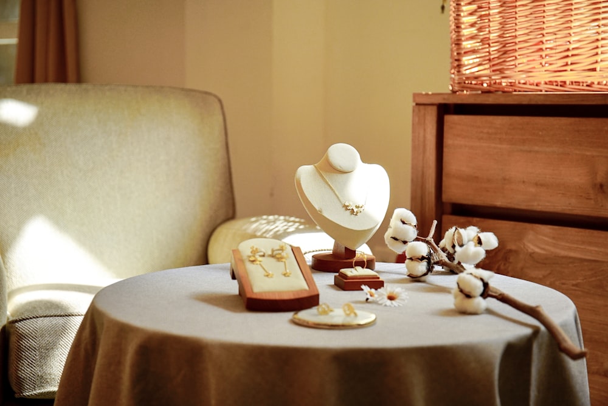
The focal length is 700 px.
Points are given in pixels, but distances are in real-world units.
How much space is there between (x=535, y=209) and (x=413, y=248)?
482 mm

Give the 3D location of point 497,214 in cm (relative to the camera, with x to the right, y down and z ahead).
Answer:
(47, 3, 170)

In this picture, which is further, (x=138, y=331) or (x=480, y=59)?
(x=480, y=59)

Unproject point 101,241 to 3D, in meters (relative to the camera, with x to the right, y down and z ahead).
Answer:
(-0.57, 0.11, 1.97)

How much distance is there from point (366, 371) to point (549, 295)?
1.43ft

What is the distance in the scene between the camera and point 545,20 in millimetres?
1500

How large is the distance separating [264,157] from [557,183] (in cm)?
141

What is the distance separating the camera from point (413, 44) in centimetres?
248

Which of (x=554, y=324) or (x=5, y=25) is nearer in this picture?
(x=554, y=324)

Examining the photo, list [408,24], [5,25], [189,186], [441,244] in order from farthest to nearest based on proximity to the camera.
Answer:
[5,25] → [408,24] → [189,186] → [441,244]

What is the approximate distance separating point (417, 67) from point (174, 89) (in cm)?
88

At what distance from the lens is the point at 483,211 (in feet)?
5.66

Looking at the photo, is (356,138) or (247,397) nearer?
(247,397)

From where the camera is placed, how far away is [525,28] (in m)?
1.53

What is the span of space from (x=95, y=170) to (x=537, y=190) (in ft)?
3.90

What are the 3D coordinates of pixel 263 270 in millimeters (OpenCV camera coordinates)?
(-64, 107, 1107)

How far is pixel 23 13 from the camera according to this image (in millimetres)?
3105

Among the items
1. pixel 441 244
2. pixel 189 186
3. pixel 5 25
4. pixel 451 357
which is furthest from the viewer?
pixel 5 25

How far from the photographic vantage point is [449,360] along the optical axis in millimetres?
875

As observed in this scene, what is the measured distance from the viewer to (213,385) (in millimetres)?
889

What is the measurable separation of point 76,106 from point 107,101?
89 millimetres

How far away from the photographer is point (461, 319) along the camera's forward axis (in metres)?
0.99

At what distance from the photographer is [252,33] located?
8.87 feet
